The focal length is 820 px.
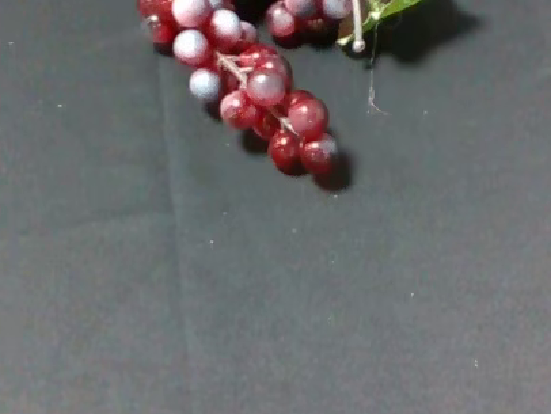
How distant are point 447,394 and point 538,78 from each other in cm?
18.0

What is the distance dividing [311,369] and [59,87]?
195mm

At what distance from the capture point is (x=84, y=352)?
361mm

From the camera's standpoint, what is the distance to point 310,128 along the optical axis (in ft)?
1.24

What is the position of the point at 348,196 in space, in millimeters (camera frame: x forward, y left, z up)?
(398, -35, 5)

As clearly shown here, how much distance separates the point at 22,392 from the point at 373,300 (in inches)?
6.12

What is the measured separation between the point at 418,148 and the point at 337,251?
7.1cm

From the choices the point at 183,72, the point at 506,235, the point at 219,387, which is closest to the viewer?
the point at 219,387

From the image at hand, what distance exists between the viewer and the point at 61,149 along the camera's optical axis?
40.8cm

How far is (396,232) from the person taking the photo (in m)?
0.39

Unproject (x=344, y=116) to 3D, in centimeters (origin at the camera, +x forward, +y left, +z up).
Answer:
(42.0, -3.5, 4.7)

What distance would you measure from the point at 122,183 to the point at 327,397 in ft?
0.46

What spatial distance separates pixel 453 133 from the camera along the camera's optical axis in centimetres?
41.6

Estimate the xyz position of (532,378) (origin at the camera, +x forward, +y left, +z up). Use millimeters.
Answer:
(358, -111, -73)

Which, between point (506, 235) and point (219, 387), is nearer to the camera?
point (219, 387)

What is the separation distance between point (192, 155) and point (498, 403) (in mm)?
182

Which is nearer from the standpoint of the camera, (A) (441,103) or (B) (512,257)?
(B) (512,257)

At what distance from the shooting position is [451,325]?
1.209ft

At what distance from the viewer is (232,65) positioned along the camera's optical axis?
16.08 inches

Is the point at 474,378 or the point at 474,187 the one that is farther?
the point at 474,187

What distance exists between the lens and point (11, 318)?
0.37 meters

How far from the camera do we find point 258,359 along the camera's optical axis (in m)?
0.36

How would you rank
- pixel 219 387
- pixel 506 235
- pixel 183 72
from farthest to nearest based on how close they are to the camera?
1. pixel 183 72
2. pixel 506 235
3. pixel 219 387
